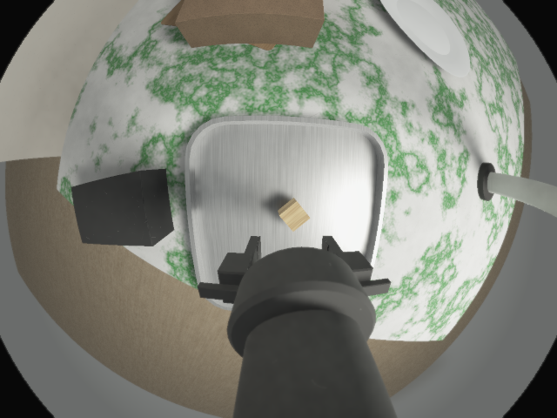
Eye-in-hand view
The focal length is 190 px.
depth to the box located at (124,209) (cm):
16.7
deeper of the tray located at (278,171) and the spot at (152,323):
spot at (152,323)
camera depth of the block located at (293,214) (cm):
21.3
